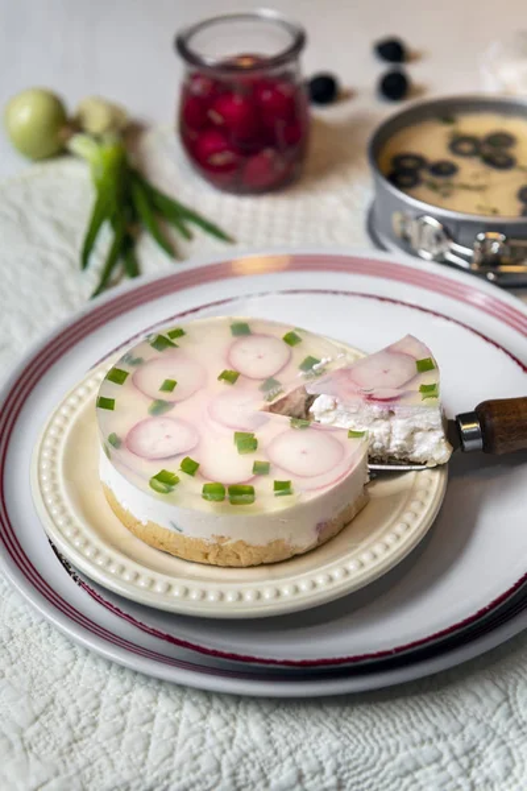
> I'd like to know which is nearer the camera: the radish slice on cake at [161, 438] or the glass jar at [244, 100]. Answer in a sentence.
Between the radish slice on cake at [161, 438] and the glass jar at [244, 100], the one closer to the camera is the radish slice on cake.
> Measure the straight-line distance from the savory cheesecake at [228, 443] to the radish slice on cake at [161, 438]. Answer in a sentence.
Taking depth into account, the savory cheesecake at [228, 443] and the radish slice on cake at [161, 438] are 2.8 cm apart.
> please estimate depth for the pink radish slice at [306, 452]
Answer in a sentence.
From the look of it, the pink radish slice at [306, 452] is 63.6 cm from the camera.
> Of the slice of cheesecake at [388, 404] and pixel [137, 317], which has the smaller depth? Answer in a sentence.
Of pixel [137, 317] and the slice of cheesecake at [388, 404], the one nearer the lens is the slice of cheesecake at [388, 404].
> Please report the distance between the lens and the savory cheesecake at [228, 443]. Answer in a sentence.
Seen from the camera, the savory cheesecake at [228, 443] lies at a depth of 64.1 cm.
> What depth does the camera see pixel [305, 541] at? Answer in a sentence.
The distance from the camera to pixel [305, 541] is 62.7 cm.
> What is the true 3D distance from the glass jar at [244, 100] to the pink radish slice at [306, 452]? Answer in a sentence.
Measured point to point, the glass jar at [244, 100] and the pink radish slice at [306, 452] are 30.8 cm apart.
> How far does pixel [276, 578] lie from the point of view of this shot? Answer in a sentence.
Pixel [276, 578] lies at roughly 61.9 cm from the camera.
